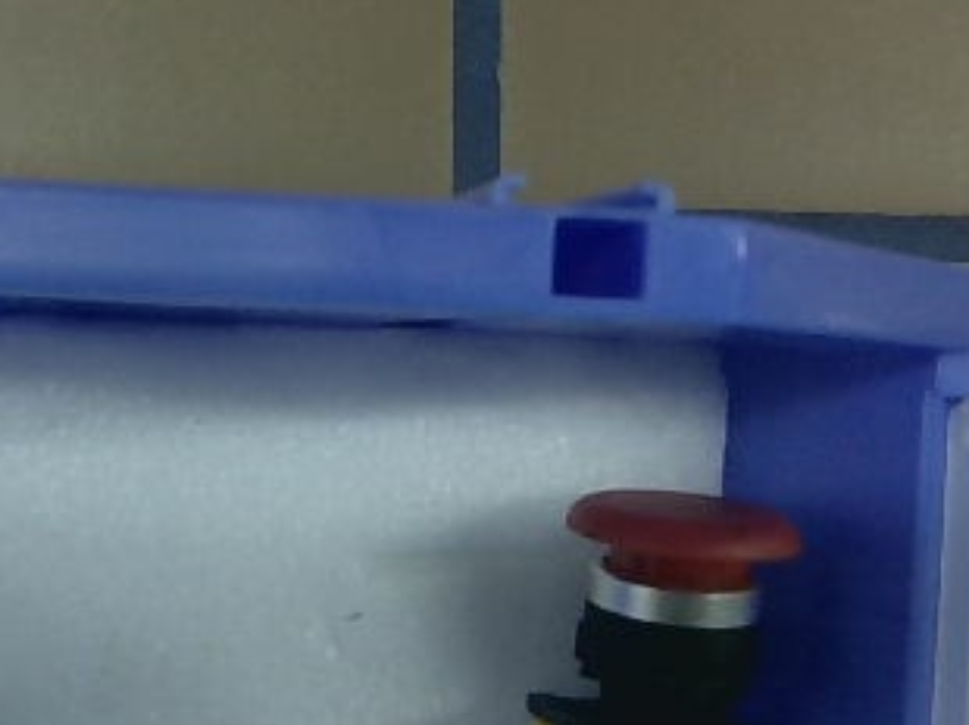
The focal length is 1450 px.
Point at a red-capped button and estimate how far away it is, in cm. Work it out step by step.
Position in the image: (670, 539)
Endpoints: (572, 528), (796, 553)
Size in the image = √((796 - 572)² + (553 - 528)²) = 225 px
True size ≈ 3.6 cm
Distance = focal length × true size / size in the image = 1450 × 3.6 / 225 = 23.2 cm
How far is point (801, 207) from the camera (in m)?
0.297
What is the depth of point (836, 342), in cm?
19.8
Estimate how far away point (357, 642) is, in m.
0.261
